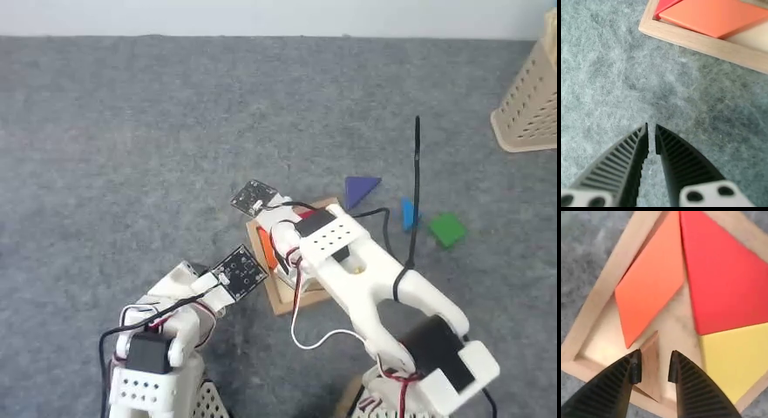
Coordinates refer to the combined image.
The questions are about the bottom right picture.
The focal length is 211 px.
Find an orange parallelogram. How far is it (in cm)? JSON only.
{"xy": [651, 290], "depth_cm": 10.8}
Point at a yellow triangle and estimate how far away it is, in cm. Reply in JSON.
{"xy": [743, 355], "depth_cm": 12.4}
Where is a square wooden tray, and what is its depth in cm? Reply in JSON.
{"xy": [592, 314], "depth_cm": 11.4}
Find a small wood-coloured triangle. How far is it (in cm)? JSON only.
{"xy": [650, 372], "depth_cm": 12.7}
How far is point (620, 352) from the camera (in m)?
0.13
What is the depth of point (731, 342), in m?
0.12
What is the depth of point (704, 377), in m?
0.10
